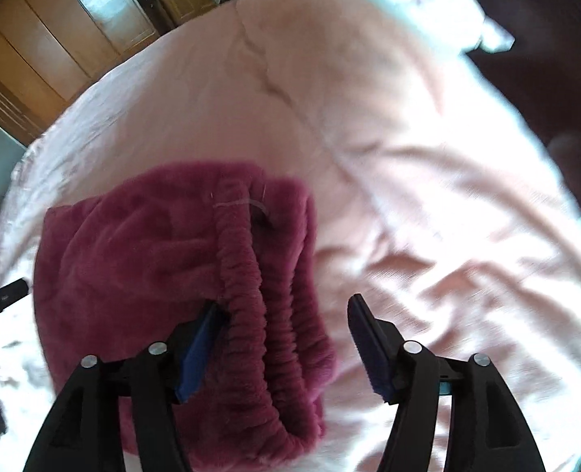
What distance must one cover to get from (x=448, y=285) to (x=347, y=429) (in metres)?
0.137

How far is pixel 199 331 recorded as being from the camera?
80 mm

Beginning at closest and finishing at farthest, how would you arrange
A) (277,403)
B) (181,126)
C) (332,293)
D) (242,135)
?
(277,403) → (332,293) → (242,135) → (181,126)

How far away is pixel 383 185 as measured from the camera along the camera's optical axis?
171 mm

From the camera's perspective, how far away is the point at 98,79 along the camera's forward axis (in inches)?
56.56

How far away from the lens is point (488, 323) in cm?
12.1

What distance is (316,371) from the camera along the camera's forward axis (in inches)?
3.99

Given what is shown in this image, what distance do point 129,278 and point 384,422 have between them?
200 millimetres

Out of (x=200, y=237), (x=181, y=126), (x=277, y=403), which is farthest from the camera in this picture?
(x=181, y=126)

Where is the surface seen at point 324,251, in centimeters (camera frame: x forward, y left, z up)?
(19.2, -2.6, -1.2)

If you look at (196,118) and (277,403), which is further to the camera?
(196,118)

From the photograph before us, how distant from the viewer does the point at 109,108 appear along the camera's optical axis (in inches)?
20.18

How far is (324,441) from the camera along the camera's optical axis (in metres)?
0.152

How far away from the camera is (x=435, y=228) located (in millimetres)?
151

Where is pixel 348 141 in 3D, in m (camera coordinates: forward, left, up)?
(0.184, -0.046, 0.074)

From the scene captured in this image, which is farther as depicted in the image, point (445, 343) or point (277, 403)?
point (445, 343)

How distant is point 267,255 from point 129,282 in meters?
0.080

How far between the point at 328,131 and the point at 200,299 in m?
0.163

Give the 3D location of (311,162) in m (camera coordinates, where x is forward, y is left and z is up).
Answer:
(0.200, -0.018, 0.061)

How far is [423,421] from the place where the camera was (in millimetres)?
41

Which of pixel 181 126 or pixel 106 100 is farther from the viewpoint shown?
pixel 106 100

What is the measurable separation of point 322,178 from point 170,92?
0.465m

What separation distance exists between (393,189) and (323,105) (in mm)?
102
